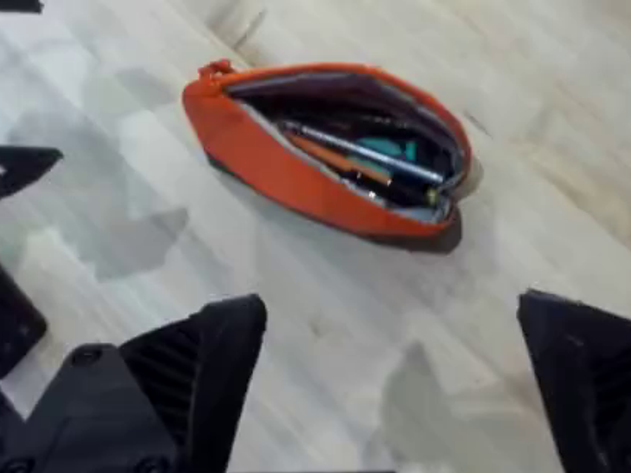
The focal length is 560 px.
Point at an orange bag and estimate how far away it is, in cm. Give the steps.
Pixel: (233, 98)
Edges: (185, 88), (458, 183)
Apparent span = √((458 - 185)² + (183 - 88)²) = 289 px
True span ≈ 21.5 cm
Depth = focal length · true span / apparent span = 560 · 21.5 / 289 = 41.7 cm
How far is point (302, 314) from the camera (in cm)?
45.8
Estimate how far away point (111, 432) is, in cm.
11.8
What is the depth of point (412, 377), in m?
0.436
